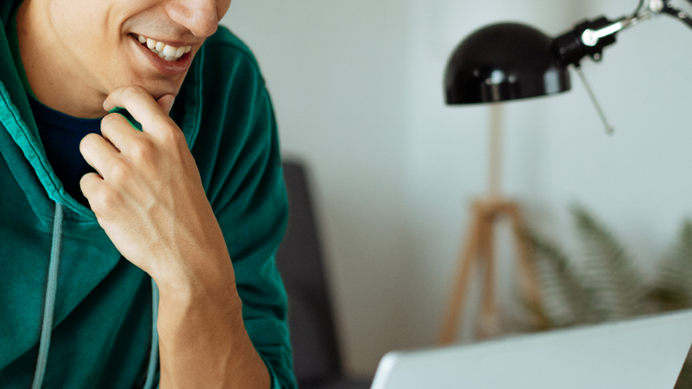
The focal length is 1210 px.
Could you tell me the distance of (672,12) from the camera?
1.35 m

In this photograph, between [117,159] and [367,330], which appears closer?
[117,159]

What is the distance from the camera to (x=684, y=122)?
368 centimetres

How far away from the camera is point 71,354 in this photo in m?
1.15

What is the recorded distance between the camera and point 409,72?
14.0 ft

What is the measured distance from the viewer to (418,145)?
4.27m

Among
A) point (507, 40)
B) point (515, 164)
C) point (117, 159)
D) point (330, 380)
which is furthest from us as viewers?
point (515, 164)

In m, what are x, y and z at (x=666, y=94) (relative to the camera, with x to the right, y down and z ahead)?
(0.95, -0.30, 3.71)

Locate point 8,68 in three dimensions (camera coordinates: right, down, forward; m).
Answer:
(-0.30, -0.11, 1.06)

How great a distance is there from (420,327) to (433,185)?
1.65ft

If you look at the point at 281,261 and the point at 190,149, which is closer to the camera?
the point at 190,149

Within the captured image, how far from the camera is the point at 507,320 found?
13.3ft

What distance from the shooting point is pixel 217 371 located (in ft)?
3.52

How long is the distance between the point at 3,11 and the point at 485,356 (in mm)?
693

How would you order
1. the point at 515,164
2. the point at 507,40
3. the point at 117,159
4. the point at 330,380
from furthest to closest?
the point at 515,164 → the point at 330,380 → the point at 507,40 → the point at 117,159

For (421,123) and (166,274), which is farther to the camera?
(421,123)

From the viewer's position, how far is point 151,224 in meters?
1.02

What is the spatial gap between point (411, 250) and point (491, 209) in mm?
508

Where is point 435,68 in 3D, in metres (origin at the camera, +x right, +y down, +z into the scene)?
(0.30, -0.43, 4.18)

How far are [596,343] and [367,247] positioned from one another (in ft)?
11.1

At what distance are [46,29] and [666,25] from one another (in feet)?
9.42

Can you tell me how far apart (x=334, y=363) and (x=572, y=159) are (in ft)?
3.85

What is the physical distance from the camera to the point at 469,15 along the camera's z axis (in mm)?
3657
